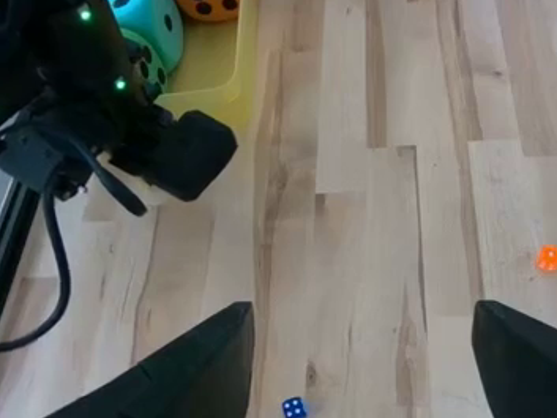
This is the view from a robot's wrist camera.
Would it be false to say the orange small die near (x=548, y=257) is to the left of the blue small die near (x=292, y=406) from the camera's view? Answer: Yes.
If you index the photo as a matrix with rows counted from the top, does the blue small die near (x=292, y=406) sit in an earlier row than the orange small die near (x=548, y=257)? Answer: No.
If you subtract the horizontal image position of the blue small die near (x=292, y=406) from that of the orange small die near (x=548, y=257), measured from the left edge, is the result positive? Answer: Yes.
